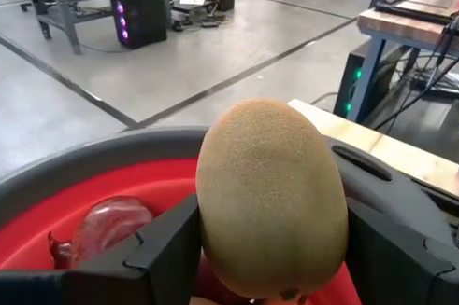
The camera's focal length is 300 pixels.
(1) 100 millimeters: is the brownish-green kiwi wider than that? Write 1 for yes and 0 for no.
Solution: 0
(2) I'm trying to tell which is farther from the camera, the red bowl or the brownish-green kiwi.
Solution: the red bowl
